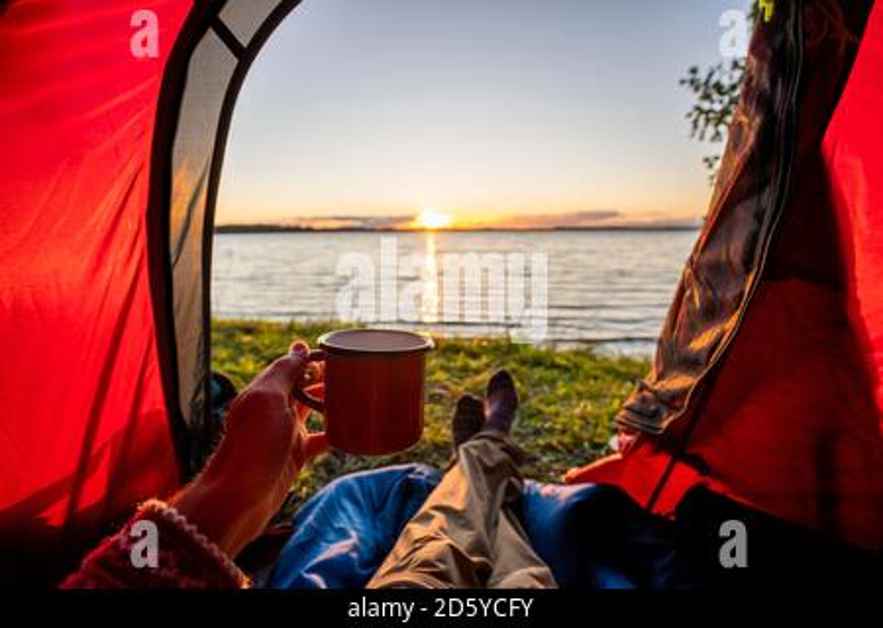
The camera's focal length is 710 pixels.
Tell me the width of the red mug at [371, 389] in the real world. around 8.5 centimeters
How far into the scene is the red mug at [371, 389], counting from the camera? around 48.0 centimeters
